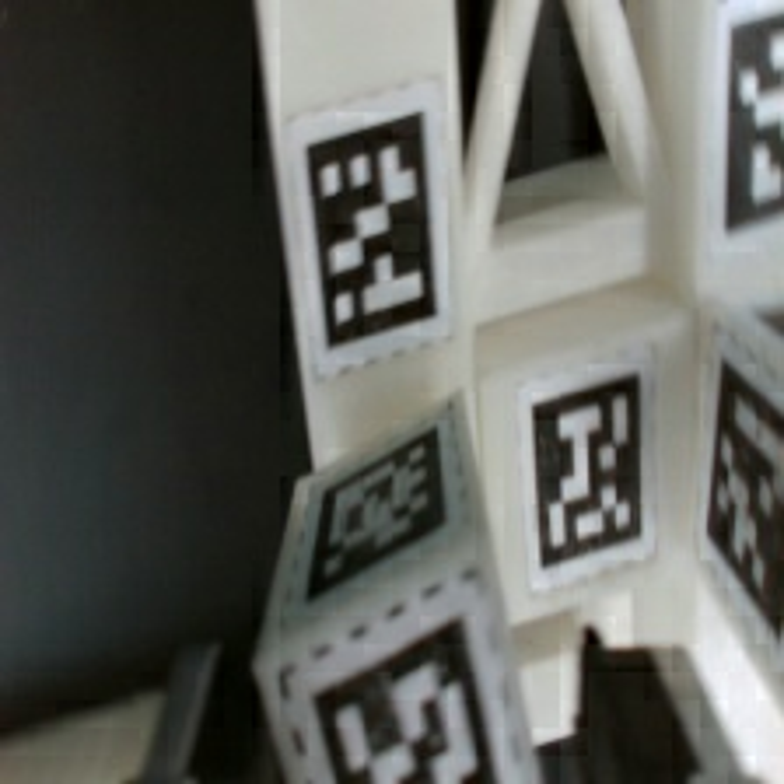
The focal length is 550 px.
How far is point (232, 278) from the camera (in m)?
0.195
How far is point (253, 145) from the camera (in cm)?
18.7
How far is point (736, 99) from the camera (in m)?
0.094
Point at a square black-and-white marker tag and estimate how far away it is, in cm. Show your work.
Position in the image: (369, 229)
Opposite edges: (292, 233), (446, 225)
Apparent size = sqrt((446 - 292)^2 + (233 - 225)^2) = 154 px
Real size ≈ 2.6 cm
Depth = focal length * real size / apparent size = 550 * 2.6 / 154 = 9.3 cm
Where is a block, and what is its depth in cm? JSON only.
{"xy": [386, 656], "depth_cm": 7.0}
